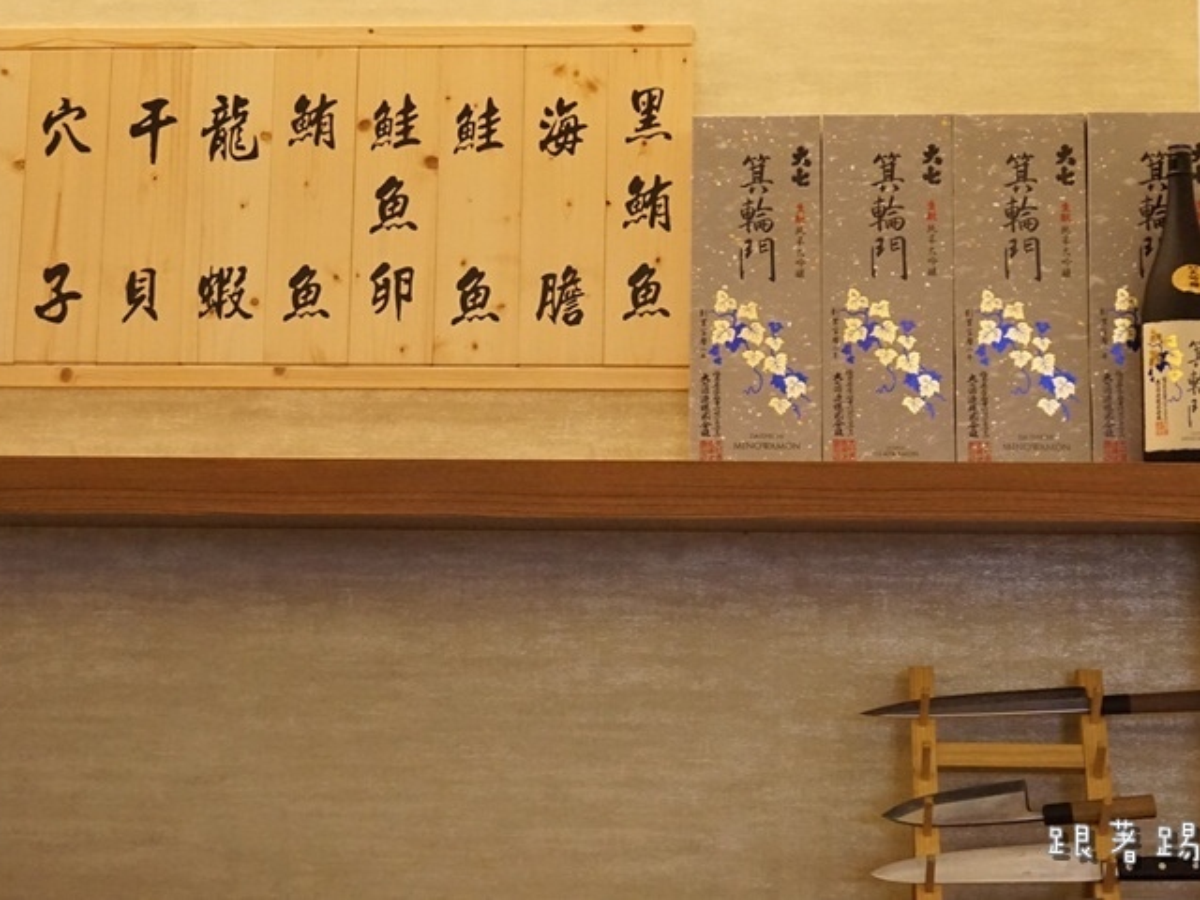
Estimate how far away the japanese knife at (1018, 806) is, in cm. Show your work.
Opposite edges: (886, 810), (1156, 806)
Actual size parallel to the image plane ~ 33.7 cm
Size in pixels = sqrt((1156 - 886)**2 + (810 - 806)**2) = 270 px
Focal length ~ 2130 px
Depth = focal length * actual size / size in pixels = 2130 * 33.7 / 270 = 265.9 cm
